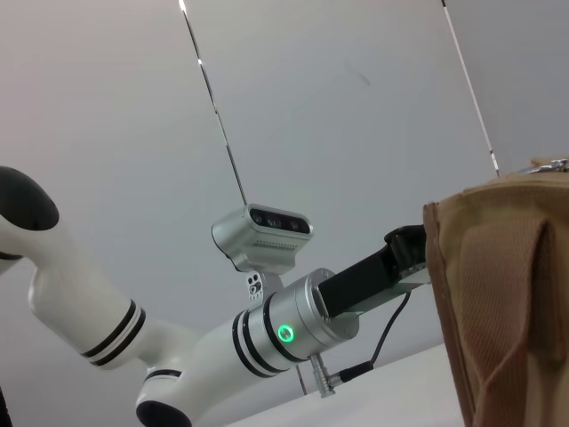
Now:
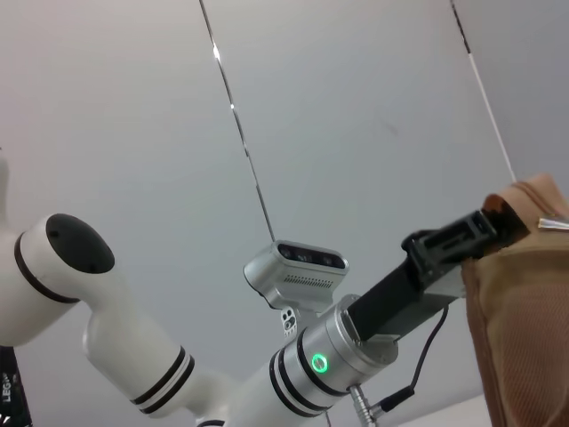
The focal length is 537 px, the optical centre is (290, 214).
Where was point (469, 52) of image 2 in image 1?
[445, 6]
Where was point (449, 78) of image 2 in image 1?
[423, 32]
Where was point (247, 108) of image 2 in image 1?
[215, 64]
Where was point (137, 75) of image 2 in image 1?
[98, 27]
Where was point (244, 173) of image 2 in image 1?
[214, 132]
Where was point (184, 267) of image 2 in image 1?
[153, 228]
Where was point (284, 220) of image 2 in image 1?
[256, 179]
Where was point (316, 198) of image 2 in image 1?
[287, 157]
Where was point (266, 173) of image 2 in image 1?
[236, 132]
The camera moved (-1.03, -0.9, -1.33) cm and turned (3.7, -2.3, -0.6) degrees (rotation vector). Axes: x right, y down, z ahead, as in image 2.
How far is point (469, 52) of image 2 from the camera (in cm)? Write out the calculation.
Same point in image 1: (445, 6)
Lens distortion: small
Corrected for the turn = (445, 6) rotated by (-3.7, 2.3, 0.6) degrees = (467, 44)
Disparity in y = 44 - 52 = -8 px, too small to triangulate
Depth by eye ≈ 87.5 cm
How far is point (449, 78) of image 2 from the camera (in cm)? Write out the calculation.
Same point in image 1: (423, 32)
Lens distortion: small
Corrected for the turn = (423, 32) rotated by (-3.7, 2.3, 0.6) degrees = (445, 70)
Disparity in y = 70 - 78 = -8 px, too small to triangulate
Depth by eye ≈ 86.5 cm
